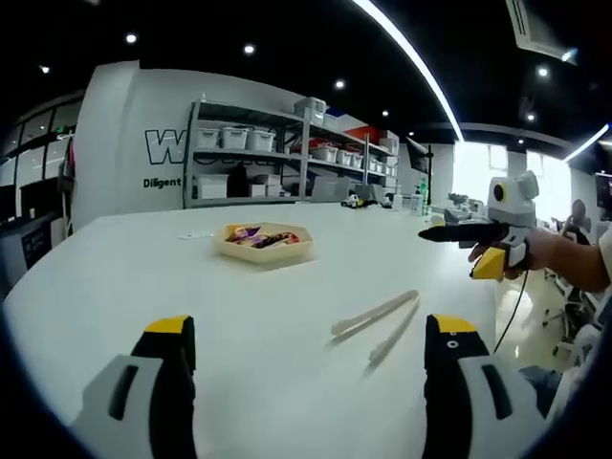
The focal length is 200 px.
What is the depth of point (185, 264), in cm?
29.5
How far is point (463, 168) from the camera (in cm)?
395.5
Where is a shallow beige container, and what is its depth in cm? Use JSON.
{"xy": [271, 253], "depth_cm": 32.4}
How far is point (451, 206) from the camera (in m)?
3.037
